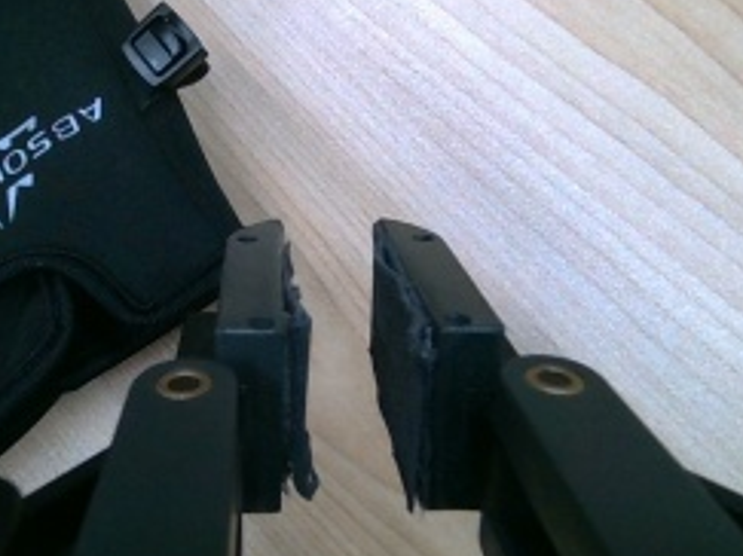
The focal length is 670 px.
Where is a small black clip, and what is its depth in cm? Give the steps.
Location: (163, 50)
Opposite edges: (139, 22), (189, 80)
Span in pixels = √((189 - 139)² + (80 - 22)²) = 77 px
Physical span ≈ 1.4 cm
Distance = focal length · physical span / span in pixels = 670 · 1.4 / 77 = 12.2 cm
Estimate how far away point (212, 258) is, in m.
0.101
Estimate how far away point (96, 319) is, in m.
0.123
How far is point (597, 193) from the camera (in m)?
0.147
